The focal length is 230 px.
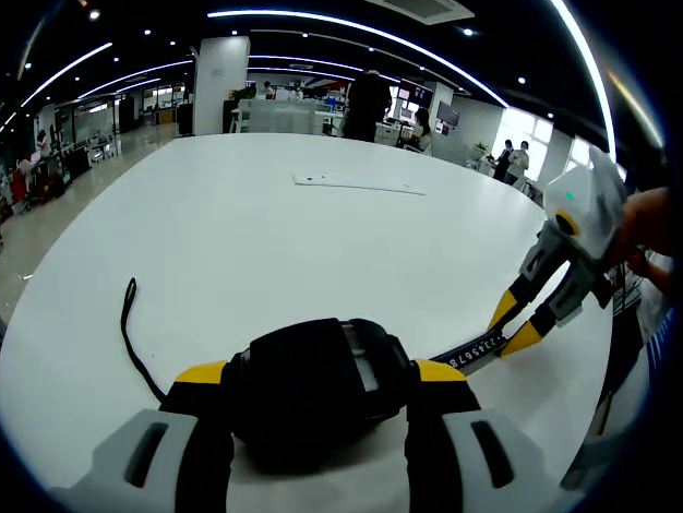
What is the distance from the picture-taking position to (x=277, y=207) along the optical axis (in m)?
0.31

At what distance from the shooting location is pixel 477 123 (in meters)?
4.91

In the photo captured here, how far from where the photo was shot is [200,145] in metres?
0.58

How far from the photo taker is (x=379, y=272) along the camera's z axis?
0.24 meters

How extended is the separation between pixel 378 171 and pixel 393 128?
10.221 ft

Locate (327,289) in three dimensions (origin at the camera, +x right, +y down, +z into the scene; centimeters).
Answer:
(-1.2, 3.0, 20.9)

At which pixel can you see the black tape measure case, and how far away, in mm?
[318,392], 71 mm

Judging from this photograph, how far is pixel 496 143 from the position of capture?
461.9cm

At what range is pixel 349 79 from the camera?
488.4 centimetres

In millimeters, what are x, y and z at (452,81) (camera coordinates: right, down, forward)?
(3082, -4747, 4352)

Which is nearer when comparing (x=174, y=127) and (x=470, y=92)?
(x=174, y=127)

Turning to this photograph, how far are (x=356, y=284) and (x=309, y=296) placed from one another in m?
0.05

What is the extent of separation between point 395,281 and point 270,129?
1476 millimetres

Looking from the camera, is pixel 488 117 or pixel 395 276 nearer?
pixel 395 276

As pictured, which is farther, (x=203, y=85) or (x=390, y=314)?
(x=203, y=85)

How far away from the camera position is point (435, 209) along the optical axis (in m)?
0.44

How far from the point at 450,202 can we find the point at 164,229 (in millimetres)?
573

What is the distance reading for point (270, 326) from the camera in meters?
0.16
